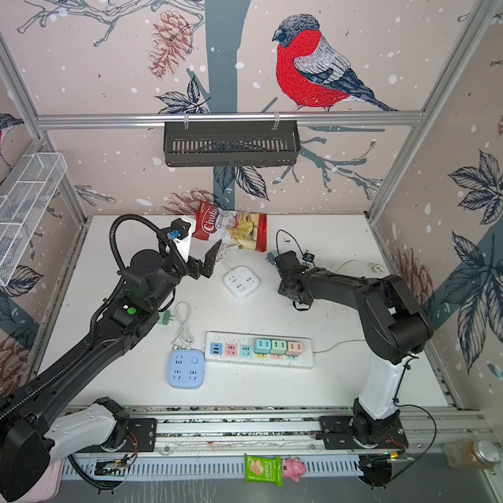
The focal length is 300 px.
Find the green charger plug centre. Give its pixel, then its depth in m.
(278, 347), 0.818 m
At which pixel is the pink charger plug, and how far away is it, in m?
(294, 348), 0.818 m
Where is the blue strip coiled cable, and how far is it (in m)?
(186, 337), 0.903 m
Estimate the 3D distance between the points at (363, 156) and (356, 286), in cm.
68.0
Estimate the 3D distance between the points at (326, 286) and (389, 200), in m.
0.720
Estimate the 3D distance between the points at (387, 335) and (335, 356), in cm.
41.8
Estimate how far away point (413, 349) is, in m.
0.536
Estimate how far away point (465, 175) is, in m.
0.782
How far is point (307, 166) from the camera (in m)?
1.112
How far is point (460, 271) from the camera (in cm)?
80.6
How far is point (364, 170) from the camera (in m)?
1.110
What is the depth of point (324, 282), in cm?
66.6
